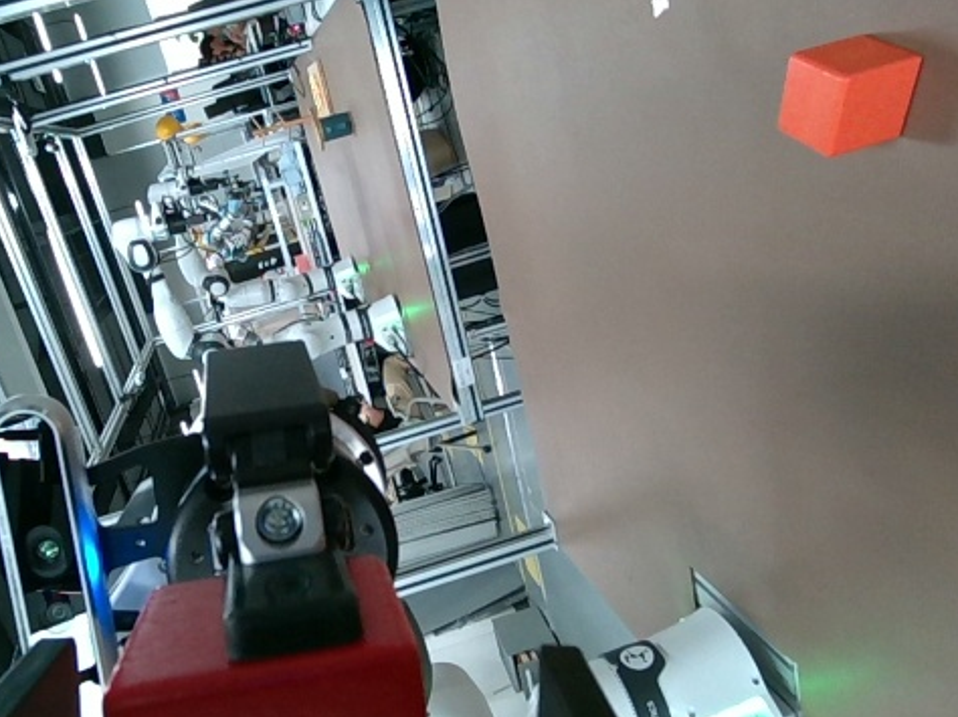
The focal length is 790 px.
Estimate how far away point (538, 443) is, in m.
1.523
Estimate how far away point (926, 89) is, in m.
0.449
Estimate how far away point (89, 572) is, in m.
0.270
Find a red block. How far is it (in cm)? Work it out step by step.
Location: (849, 89)
Edge pixels: (829, 154), (863, 35)
Apparent size = √((863 − 829)² + (154 − 35)²) = 124 px
Actual size ≈ 7.5 cm
Distance from the camera = focal length × actual size ÷ apparent size = 790 × 7.5 ÷ 124 = 47.8 cm
